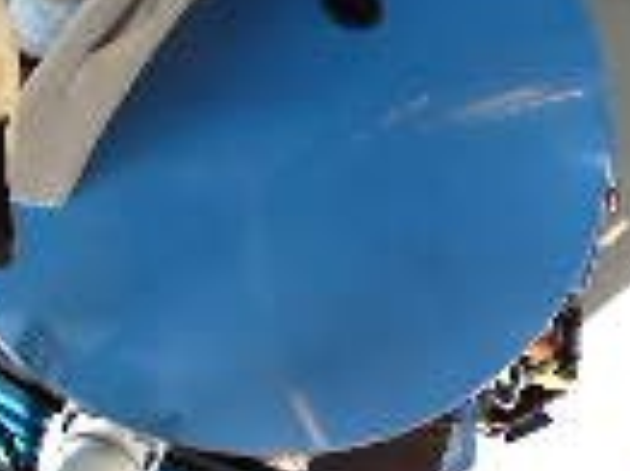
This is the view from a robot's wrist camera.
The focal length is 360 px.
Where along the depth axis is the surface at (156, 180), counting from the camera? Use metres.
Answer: Its depth is about 0.342 m.
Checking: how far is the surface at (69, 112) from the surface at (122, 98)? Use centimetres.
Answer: My estimate is 7.7 cm.
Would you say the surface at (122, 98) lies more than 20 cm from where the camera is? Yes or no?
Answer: Yes.
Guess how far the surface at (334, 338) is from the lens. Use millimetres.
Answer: Its depth is about 395 mm.
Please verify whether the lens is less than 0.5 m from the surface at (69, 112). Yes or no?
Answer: Yes.
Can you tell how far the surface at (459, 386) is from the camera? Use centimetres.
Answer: 44.8 cm or so.
